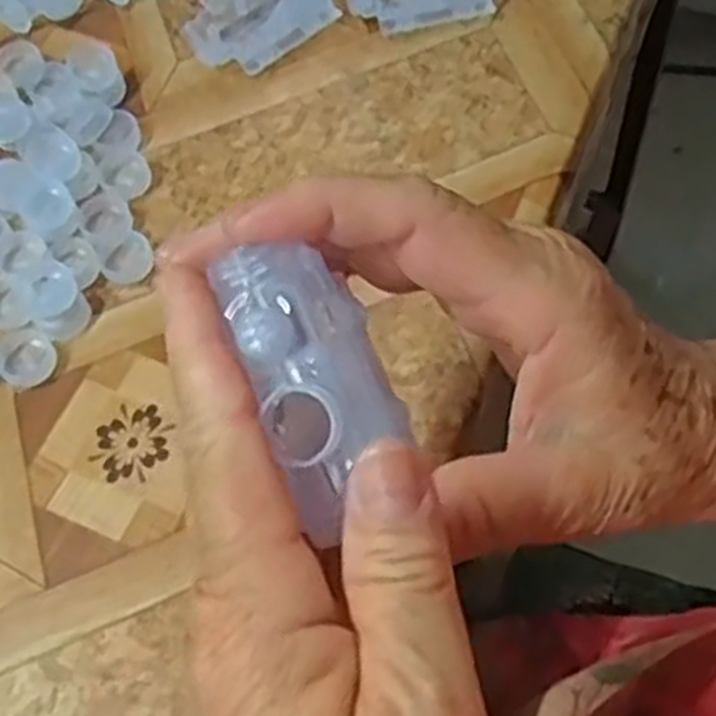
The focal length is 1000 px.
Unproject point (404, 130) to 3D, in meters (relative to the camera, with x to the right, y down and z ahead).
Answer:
(0.020, -0.095, 0.415)

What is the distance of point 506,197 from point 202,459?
0.219 metres

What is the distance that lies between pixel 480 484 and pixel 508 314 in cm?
4.0

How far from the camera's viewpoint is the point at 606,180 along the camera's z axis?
1.220 metres

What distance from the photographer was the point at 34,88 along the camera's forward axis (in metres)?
0.434

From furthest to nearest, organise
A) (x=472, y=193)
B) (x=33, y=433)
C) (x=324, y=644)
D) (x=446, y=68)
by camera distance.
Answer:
(x=446, y=68), (x=472, y=193), (x=33, y=433), (x=324, y=644)

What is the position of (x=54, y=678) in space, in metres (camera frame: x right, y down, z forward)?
(-0.093, 0.098, 0.311)

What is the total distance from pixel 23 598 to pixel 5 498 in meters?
0.037

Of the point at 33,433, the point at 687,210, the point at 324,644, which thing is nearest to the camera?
the point at 324,644

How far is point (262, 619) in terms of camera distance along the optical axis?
18.8cm

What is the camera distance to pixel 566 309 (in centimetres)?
23.4

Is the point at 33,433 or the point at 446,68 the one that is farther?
the point at 446,68

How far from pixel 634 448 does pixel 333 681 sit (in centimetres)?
10.0

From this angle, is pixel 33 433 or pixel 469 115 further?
pixel 469 115

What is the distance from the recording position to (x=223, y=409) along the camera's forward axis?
212 millimetres

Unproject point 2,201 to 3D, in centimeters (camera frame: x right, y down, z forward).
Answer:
(-14.0, -6.2, 39.6)

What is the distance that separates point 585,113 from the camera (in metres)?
0.414

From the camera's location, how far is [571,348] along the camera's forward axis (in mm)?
236

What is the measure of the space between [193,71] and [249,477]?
0.283m

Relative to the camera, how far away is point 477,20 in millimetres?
444

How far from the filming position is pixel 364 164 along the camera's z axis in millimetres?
406

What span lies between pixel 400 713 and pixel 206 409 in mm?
74

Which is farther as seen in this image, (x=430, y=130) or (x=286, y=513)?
(x=430, y=130)
